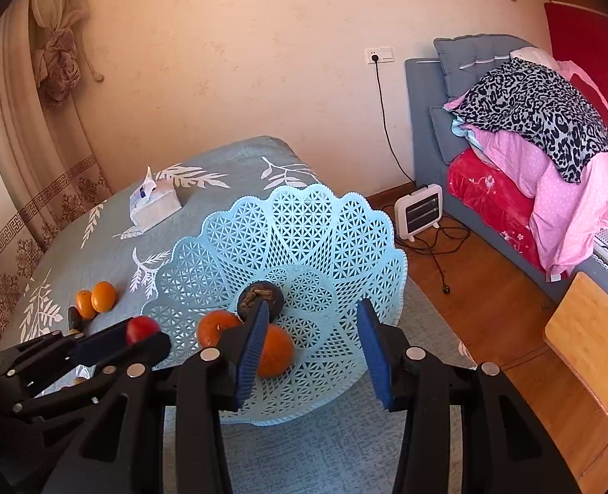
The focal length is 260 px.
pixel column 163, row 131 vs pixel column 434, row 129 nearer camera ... pixel column 163, row 131
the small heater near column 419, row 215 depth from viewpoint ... 125.3 cm
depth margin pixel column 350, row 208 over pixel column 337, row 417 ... 8.2 cm
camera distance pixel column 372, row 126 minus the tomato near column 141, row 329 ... 114.4 cm
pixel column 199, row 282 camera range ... 24.0 cm
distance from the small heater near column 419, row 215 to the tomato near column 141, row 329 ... 134.9 cm
